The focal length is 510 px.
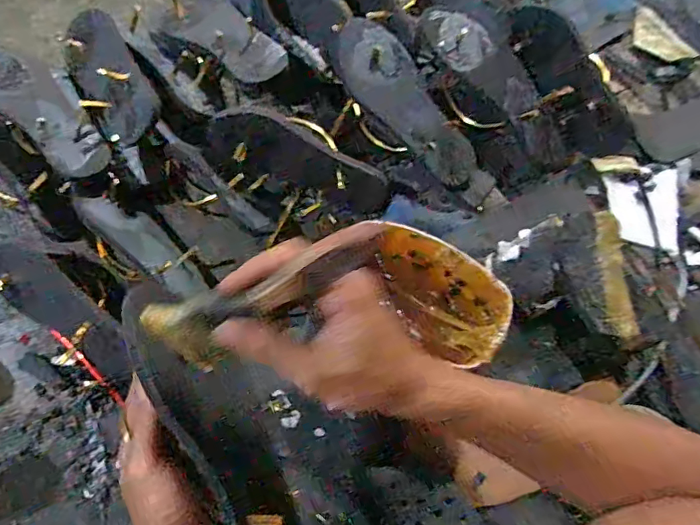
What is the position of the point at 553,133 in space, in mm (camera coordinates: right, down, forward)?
(255, -164, 728)

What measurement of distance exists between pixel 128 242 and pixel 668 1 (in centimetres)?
84.2

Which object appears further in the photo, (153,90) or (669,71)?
(669,71)

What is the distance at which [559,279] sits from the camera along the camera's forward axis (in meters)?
0.64

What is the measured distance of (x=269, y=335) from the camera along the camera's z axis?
299 mm

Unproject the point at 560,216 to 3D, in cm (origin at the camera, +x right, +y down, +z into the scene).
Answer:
(24.3, -5.1, 66.3)

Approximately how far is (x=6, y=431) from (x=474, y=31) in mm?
752

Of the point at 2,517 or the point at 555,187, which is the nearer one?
the point at 2,517

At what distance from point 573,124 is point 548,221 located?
15.1 centimetres

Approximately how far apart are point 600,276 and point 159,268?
0.51 metres

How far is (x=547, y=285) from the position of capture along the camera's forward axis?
0.64 m

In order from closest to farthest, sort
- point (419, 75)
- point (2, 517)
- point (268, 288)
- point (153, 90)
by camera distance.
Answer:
point (268, 288)
point (2, 517)
point (153, 90)
point (419, 75)

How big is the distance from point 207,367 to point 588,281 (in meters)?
0.49

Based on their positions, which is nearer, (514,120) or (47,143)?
(47,143)

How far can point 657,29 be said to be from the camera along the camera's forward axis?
2.693ft

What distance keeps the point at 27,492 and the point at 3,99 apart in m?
0.46

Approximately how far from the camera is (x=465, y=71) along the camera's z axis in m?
0.69

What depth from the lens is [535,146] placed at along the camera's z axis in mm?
726

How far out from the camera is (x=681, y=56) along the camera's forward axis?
79.3cm

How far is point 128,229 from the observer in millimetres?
584

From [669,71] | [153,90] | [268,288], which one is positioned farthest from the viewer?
[669,71]

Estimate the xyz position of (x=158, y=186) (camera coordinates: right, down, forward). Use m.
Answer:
(-0.244, -0.095, 0.616)

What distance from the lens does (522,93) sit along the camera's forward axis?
2.338 feet
